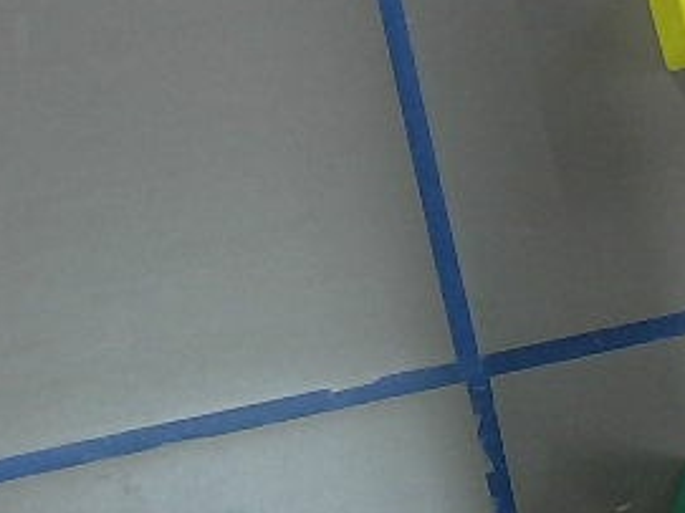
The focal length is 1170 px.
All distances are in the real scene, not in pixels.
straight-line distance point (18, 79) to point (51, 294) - 93 millimetres
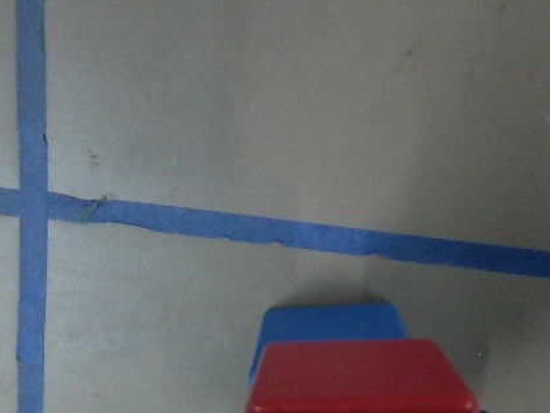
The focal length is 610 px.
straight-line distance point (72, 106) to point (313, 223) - 91 millimetres
